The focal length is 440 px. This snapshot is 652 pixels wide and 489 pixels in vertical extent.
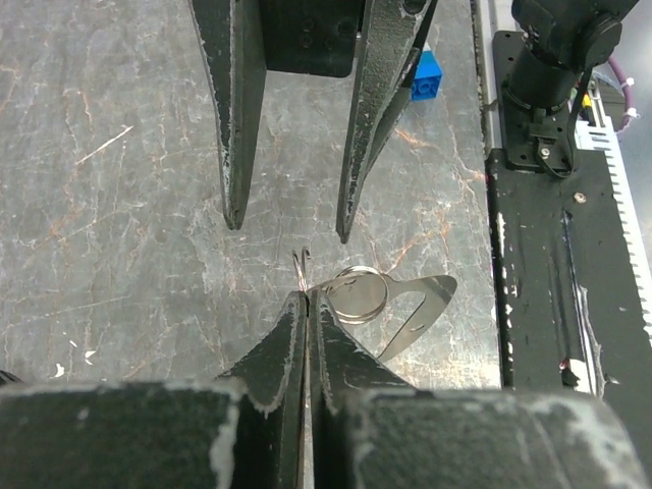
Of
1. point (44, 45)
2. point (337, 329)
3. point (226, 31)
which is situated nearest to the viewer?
point (337, 329)

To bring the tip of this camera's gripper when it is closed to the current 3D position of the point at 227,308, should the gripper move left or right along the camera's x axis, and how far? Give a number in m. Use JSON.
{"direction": "left", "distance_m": 0.077}

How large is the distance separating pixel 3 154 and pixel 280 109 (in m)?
0.290

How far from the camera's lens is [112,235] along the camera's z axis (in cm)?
40.0

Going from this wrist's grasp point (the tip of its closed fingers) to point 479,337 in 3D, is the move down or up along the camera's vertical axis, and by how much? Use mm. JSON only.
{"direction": "down", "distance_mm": 57}

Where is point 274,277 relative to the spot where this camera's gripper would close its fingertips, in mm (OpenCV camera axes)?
(-39, 10, 234)

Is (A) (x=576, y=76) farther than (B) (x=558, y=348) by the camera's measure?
Yes

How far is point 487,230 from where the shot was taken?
1.337ft

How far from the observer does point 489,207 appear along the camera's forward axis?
429 mm

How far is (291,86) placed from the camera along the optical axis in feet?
1.604

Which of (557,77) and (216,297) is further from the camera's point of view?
(557,77)

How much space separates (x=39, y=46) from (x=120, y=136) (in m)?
0.191

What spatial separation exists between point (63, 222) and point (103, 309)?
0.102 m

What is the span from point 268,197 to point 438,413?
1.305ft

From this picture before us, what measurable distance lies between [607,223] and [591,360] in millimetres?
133

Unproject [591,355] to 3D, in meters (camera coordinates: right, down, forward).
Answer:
(0.211, 0.088, 0.354)

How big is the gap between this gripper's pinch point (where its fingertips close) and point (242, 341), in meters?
0.225

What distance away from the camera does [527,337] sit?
0.362m

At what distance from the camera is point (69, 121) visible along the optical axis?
46.2 centimetres

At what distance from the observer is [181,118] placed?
465 millimetres

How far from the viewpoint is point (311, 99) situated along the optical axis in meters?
0.480

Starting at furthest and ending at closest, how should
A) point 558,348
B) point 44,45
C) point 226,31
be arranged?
point 44,45
point 558,348
point 226,31

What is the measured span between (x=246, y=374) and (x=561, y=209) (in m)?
0.413

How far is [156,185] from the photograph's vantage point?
0.425 m

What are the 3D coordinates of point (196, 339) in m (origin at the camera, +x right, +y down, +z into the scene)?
(-0.106, 0.078, 0.357)

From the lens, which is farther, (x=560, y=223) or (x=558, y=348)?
(x=560, y=223)

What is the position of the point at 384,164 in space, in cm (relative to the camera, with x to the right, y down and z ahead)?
(5.8, -8.0, 44.1)
